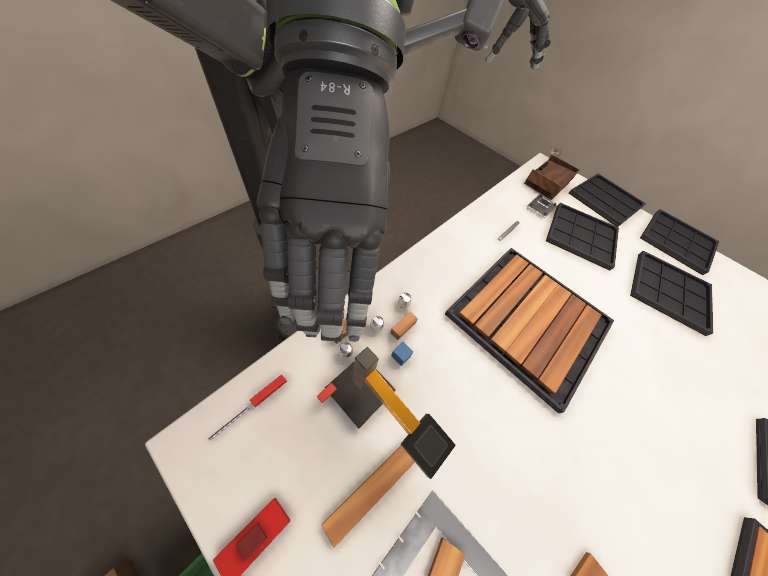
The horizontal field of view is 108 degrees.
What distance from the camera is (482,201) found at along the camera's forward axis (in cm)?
131.0

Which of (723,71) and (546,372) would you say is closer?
(546,372)

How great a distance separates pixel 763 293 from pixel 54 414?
10.585 ft

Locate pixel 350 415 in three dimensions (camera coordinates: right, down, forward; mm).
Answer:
(-88, 333, 725)

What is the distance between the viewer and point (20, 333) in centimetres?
146.0

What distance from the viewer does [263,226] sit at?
0.454ft

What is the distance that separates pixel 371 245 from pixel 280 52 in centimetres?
9.6

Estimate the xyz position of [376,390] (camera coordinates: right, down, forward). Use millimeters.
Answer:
(-16, 216, 585)

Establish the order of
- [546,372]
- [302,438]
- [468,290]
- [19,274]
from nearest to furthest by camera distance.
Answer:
[302,438] → [546,372] → [468,290] → [19,274]

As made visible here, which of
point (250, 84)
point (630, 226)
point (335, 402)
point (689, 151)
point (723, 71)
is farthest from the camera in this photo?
point (689, 151)

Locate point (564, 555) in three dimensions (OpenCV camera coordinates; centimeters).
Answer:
(42.0, 62.3, 64.5)

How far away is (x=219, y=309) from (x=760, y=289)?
2670mm

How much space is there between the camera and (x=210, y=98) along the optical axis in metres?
1.560

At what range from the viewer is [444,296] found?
995mm

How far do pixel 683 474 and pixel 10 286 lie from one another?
9.678ft

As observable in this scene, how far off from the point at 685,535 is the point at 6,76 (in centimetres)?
264.2

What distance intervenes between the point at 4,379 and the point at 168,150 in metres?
1.390

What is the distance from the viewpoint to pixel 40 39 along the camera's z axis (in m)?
1.056

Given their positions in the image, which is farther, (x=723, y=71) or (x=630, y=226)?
(x=723, y=71)

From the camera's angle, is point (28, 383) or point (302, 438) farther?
point (28, 383)

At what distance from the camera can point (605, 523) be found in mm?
688

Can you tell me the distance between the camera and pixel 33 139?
120.3 cm

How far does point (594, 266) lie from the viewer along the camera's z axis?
1165 millimetres
